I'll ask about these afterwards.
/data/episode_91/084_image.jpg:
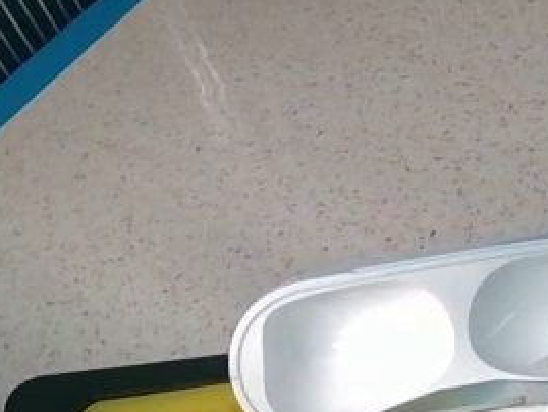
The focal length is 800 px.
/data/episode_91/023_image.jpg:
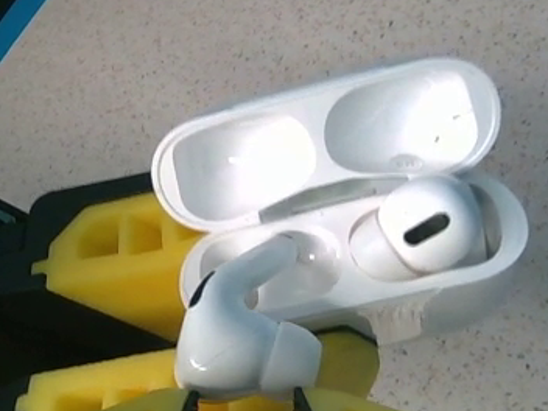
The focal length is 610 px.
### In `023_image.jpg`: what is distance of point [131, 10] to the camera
Close to 59.6 cm.

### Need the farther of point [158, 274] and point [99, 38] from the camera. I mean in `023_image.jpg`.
Point [99, 38] is farther.

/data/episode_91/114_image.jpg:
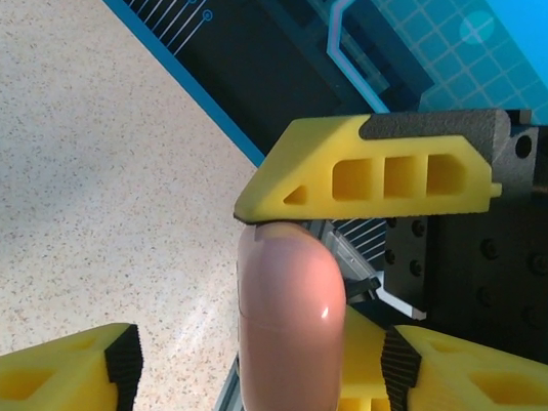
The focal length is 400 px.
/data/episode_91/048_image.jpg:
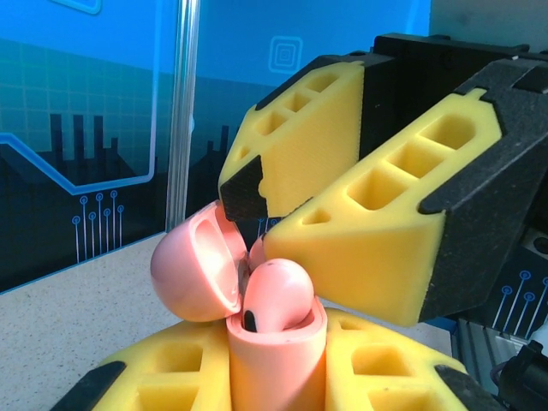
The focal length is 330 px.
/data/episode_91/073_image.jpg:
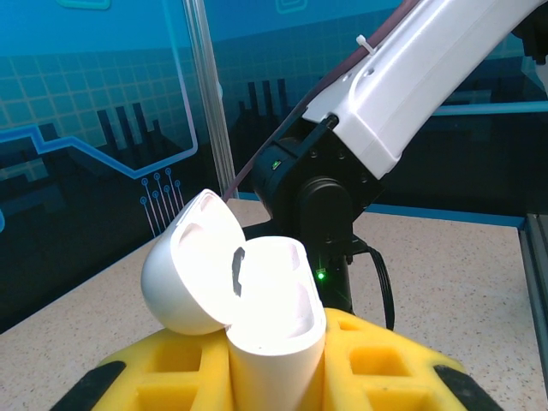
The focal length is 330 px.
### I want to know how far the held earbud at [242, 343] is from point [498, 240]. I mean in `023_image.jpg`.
The distance is about 4.6 cm.

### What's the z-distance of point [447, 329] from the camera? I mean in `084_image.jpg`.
10.8 cm, roughly.

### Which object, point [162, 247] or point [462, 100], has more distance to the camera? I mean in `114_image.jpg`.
Point [462, 100] is further.

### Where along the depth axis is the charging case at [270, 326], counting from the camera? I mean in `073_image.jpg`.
Approximately 7.2 cm.

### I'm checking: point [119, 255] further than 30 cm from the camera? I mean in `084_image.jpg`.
yes

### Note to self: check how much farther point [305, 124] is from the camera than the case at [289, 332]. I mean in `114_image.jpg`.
About 3.7 cm.

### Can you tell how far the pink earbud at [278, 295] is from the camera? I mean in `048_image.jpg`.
About 6.6 cm from the camera.

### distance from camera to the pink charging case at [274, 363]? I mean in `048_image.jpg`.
Its depth is about 6.1 cm.

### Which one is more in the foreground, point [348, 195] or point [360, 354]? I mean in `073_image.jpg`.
Pretty sure it's point [360, 354].

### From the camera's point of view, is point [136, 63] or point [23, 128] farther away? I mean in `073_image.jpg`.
It would be point [136, 63].

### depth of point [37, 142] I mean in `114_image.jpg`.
About 40.0 cm from the camera.

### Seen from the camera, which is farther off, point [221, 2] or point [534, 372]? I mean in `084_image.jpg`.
I'd go with point [221, 2].

